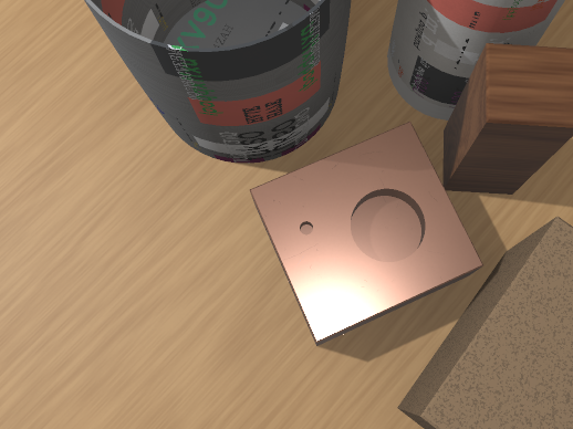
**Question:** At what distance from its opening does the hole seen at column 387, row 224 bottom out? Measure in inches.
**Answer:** 0.5 in

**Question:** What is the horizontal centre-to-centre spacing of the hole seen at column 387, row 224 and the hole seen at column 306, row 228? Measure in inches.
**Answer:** 1.3 in

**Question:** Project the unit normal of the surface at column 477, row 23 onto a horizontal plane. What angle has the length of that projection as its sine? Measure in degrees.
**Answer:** 90 deg

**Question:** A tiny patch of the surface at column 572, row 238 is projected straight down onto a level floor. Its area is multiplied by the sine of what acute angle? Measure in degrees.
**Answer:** 90 deg

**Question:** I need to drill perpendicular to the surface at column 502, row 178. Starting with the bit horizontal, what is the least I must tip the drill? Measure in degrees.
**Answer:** 0 deg

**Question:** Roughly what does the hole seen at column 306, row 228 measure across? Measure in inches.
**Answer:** 0.2 in

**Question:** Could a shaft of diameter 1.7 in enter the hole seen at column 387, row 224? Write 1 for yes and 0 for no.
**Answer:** 0

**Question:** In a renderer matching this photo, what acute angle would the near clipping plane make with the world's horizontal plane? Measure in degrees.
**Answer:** 13 deg

